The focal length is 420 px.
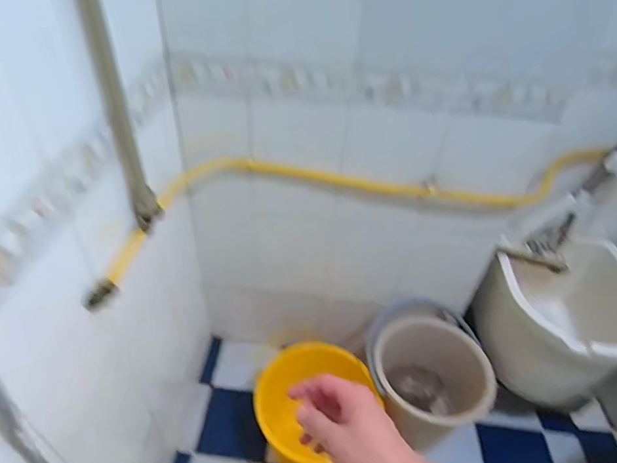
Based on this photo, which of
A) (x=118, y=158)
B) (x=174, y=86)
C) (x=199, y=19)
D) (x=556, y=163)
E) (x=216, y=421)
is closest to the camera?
(x=118, y=158)

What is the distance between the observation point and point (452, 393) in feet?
4.33

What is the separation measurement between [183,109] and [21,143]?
0.46 m

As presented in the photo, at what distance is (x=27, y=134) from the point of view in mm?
440

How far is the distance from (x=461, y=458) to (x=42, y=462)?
1.20 meters

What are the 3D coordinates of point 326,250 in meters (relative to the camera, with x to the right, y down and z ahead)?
(0.049, 0.053, 1.191)

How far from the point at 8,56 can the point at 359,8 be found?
1.751 feet

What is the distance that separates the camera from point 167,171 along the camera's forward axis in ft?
2.97

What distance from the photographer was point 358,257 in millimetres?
1186

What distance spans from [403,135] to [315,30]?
28.0 cm

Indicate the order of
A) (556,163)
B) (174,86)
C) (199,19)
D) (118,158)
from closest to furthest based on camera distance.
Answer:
(118,158), (199,19), (174,86), (556,163)

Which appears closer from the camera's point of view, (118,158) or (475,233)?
(118,158)

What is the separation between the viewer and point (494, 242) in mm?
1102

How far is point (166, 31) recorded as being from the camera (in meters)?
0.76

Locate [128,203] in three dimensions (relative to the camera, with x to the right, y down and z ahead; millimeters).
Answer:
(-311, -48, 708)

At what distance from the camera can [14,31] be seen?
0.40m

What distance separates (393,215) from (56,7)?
836 mm

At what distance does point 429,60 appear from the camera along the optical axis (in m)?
0.76

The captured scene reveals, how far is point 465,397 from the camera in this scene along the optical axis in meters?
1.30

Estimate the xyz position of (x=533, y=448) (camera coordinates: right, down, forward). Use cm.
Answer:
(67.2, 65.0, 129.5)

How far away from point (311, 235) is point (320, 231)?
0.03 meters

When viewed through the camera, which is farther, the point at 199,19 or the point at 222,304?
the point at 222,304

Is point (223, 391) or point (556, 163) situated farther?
point (223, 391)
